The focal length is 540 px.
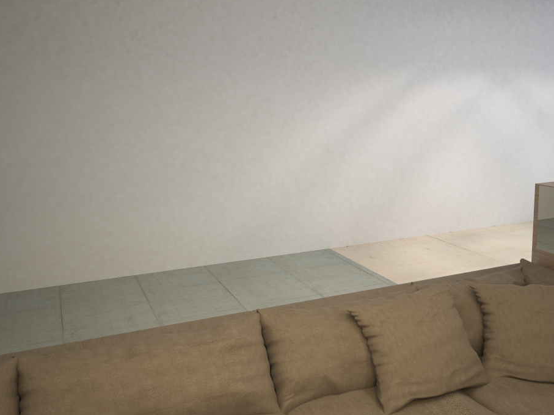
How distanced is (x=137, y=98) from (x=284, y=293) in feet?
6.32

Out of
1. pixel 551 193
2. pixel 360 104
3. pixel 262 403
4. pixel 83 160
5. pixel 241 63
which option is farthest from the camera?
pixel 360 104

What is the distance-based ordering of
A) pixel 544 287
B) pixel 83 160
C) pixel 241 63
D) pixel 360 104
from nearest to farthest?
pixel 544 287 → pixel 83 160 → pixel 241 63 → pixel 360 104

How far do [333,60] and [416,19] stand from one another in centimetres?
101

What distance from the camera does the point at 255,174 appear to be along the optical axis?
480 cm

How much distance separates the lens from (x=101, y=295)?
4.10 meters

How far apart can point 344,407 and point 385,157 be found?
370 cm

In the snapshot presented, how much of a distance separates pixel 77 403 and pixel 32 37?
3.17m

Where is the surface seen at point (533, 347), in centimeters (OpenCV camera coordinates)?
(94, 51, 202)

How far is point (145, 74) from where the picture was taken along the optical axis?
4.28 meters

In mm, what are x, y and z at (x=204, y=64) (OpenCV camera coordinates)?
(-607, -1190, 4445)

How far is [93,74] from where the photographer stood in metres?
4.13

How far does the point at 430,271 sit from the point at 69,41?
3.38 meters

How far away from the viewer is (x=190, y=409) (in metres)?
1.71

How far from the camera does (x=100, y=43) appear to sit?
4106 mm

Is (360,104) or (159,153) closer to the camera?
(159,153)

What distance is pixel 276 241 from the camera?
5.00 meters

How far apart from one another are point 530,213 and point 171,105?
14.0 ft

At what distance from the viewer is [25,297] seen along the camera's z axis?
4080 mm

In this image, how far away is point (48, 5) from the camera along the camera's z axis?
154 inches

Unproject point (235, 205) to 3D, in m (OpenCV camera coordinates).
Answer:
(-0.37, -0.02, 4.78)

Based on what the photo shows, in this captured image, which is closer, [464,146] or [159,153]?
[159,153]

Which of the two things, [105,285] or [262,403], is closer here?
[262,403]
